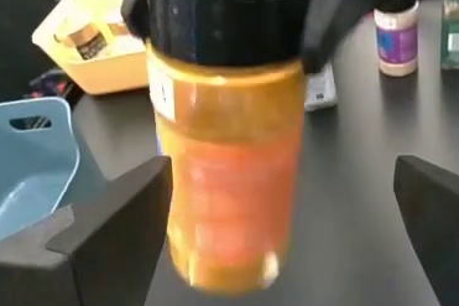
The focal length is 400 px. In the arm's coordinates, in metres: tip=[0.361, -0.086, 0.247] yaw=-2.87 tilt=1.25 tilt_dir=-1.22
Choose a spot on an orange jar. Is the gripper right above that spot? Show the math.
Orange jar: pixel (222, 183)
Spot straight below the gripper: (285, 171)
Error right in the image ~ -0.018 m
Error up in the image ~ 0.000 m
Image right, in the arm's axes = (cos(yaw), sin(yaw)) = (cos(-2.87), sin(-2.87)) = (-0.963, -0.268)
Image up, in the arm's axes = (-sin(yaw), cos(yaw)) = (0.268, -0.963)
Move = error right * image right + error up * image up = -0.018 * (-0.963, -0.268) + 0.000 * (0.268, -0.963) = (0.017, 0.005) m
Goal = tip + move = (0.361, -0.086) + (0.017, 0.005) = (0.378, -0.081) m
Distance to move = sqrt(0.017**2 + 0.005**2) = 0.018 m
Lined up (within 0.02 m)? 0.018 < 0.02, so yes
